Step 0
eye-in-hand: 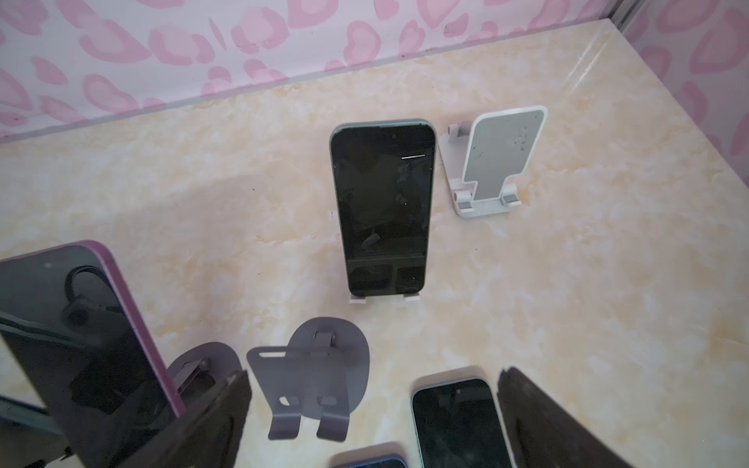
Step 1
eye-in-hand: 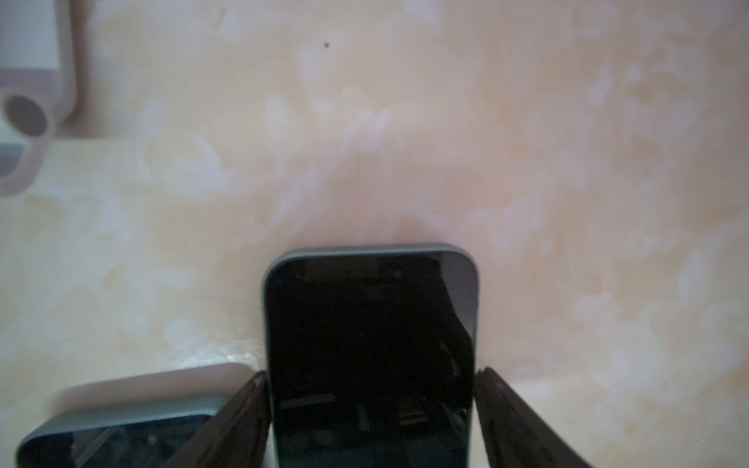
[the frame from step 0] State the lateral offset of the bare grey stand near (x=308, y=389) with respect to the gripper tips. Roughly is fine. left 4 centimeters
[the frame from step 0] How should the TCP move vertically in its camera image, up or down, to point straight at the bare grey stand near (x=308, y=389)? down
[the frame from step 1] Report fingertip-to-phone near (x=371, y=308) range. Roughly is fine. approx. 3 centimeters
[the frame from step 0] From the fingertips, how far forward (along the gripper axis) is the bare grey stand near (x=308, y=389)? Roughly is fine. approx. 5 centimeters
